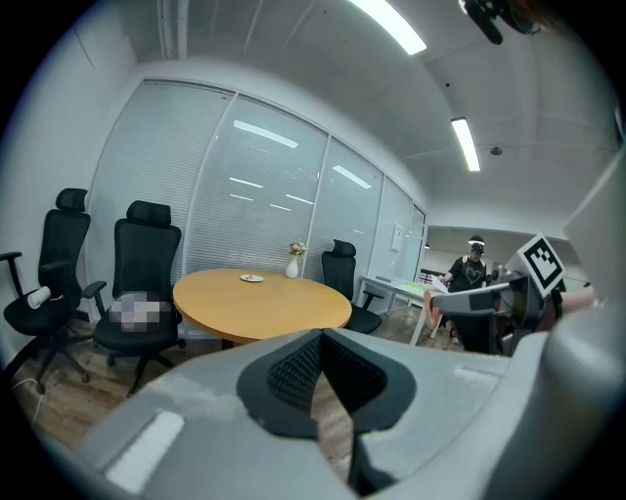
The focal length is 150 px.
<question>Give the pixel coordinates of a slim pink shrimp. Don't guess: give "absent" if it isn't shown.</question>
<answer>absent</answer>
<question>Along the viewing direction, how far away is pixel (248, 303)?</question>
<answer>Somewhere near 0.586 metres.</answer>
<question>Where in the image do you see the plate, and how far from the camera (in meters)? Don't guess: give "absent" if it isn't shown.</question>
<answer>(251, 277), 0.931 metres</answer>
